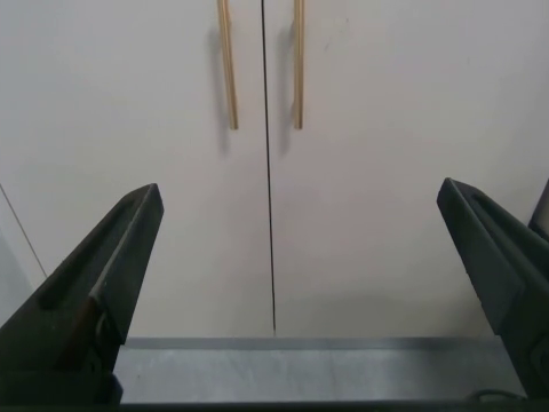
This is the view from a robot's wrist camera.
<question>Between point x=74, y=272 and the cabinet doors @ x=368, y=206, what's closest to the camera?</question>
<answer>point x=74, y=272</answer>
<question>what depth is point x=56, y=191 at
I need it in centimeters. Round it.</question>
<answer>52</answer>
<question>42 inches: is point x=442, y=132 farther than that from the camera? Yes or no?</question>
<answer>No</answer>
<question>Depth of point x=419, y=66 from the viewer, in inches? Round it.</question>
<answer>17</answer>
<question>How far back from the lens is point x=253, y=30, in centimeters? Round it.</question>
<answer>40</answer>
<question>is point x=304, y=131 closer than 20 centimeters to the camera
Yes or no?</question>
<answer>No</answer>
